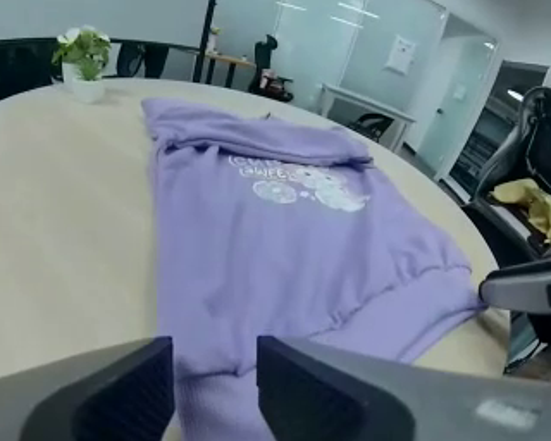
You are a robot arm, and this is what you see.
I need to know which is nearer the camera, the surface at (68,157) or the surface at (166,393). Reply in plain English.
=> Of the surface at (68,157) and the surface at (166,393), nearest the camera position is the surface at (166,393).
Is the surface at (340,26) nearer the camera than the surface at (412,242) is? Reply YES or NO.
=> NO
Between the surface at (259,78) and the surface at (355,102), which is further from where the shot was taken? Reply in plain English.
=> Of the surface at (355,102) and the surface at (259,78), the more remote from the camera is the surface at (259,78).
